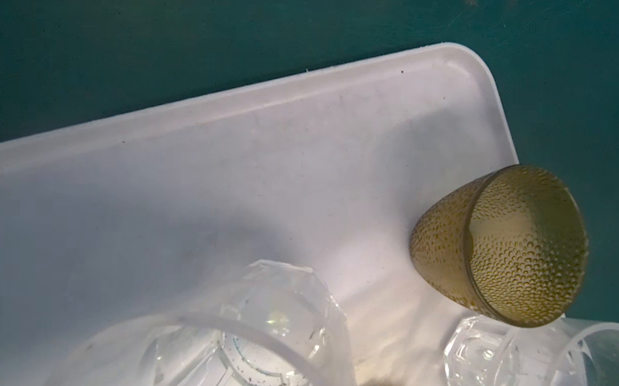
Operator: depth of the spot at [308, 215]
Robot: 21.1 centimeters
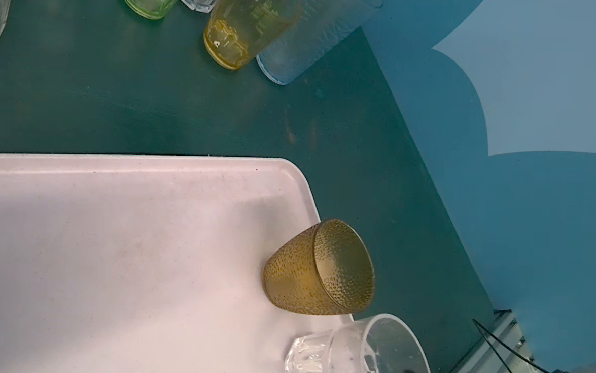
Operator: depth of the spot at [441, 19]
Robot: 71.7 centimeters
